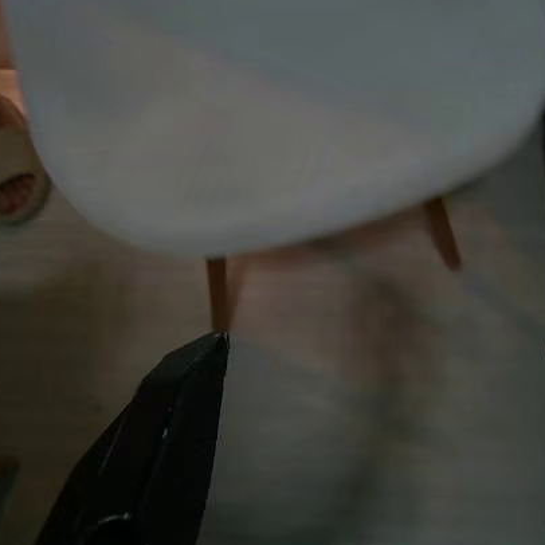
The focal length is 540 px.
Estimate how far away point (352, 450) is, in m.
0.767
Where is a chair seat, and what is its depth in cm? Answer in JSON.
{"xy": [279, 97], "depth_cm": 42.3}
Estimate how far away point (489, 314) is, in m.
0.790
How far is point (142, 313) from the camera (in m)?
0.833
